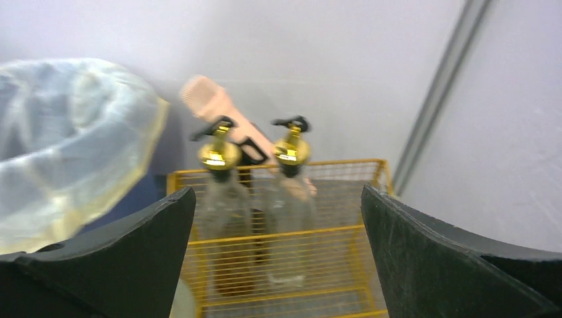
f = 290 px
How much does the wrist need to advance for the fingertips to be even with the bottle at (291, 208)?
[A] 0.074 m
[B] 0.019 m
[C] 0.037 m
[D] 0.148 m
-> [A]
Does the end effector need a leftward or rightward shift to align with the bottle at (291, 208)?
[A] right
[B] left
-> [A]
